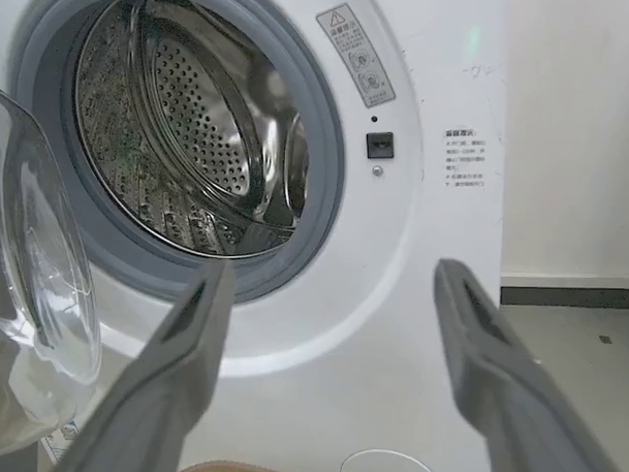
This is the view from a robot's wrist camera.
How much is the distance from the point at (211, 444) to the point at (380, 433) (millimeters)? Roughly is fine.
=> 216
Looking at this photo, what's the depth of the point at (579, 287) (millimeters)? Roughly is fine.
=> 939
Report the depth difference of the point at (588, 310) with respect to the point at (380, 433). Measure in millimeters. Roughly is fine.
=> 415
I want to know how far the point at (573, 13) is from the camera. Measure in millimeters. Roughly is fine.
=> 765
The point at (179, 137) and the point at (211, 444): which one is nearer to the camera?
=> point at (211, 444)
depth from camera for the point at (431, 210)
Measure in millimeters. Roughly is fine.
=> 413
